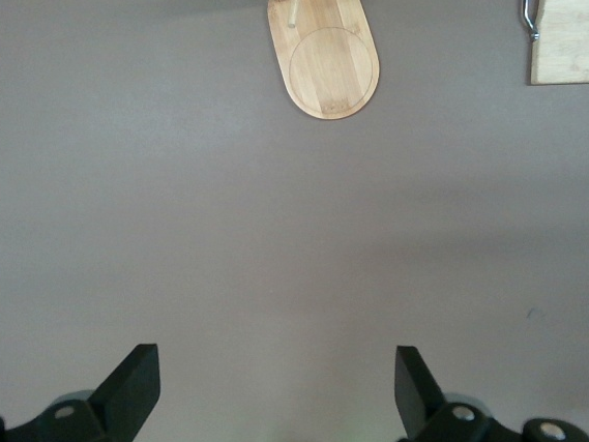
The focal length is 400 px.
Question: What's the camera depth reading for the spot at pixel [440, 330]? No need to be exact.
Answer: ~65 centimeters

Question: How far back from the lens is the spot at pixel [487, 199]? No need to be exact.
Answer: ~60 centimeters

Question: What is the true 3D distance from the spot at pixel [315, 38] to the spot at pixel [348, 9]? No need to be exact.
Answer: ~6 centimeters

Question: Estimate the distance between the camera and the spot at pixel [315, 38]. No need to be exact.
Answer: ~57 centimeters

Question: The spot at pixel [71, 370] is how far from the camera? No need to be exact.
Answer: ~70 centimeters

